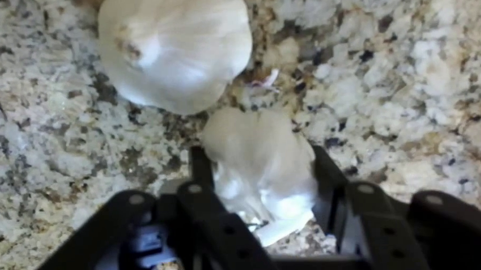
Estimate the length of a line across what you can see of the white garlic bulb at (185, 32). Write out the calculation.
Actual size ≈ 5.9 cm
Opposite edges: (103, 65), (246, 9)
Apparent size = √((246 - 103)² + (65 - 9)²) = 154 px
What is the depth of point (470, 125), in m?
0.185
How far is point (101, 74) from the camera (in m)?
0.181
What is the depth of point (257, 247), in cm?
9.1
